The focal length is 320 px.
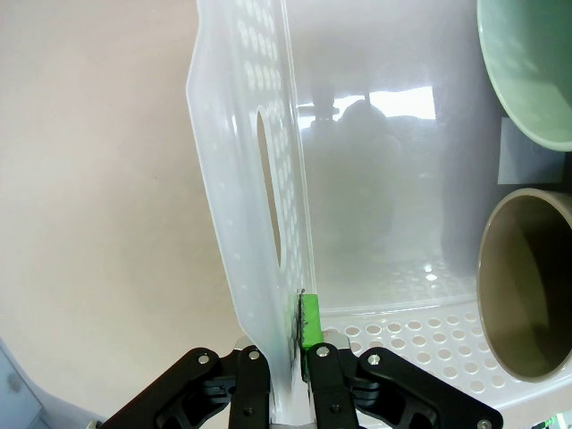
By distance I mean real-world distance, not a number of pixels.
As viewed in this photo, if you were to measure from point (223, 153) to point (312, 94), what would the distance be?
0.306ft

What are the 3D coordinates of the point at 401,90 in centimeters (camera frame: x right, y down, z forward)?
(5.6, -6.2, 14.0)

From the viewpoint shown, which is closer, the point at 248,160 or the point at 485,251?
the point at 248,160

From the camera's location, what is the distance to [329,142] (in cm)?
15.7

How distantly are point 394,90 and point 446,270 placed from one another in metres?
0.111

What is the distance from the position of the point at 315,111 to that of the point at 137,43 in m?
0.106

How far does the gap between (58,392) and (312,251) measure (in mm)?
444

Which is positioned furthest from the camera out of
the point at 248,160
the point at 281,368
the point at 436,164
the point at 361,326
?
the point at 361,326

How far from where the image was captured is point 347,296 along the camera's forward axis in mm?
194

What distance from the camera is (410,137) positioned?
5.86 inches

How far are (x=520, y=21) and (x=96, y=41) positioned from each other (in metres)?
0.240

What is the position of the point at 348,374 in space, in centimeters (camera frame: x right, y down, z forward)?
(2.0, 5.0, 9.4)

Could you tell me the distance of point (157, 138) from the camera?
0.552 ft

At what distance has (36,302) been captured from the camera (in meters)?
0.254

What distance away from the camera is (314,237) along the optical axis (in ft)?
0.596

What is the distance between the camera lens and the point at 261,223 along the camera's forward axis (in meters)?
0.086

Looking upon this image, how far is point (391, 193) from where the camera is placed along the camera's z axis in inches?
6.48

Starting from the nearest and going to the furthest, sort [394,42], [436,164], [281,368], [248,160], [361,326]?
[248,160], [281,368], [394,42], [436,164], [361,326]

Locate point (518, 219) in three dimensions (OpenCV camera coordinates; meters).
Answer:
(0.130, 0.000, 0.147)

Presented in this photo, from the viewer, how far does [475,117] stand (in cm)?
14.0

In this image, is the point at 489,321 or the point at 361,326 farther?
the point at 361,326

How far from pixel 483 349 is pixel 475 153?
11.1 centimetres

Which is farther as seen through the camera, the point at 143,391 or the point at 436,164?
the point at 436,164
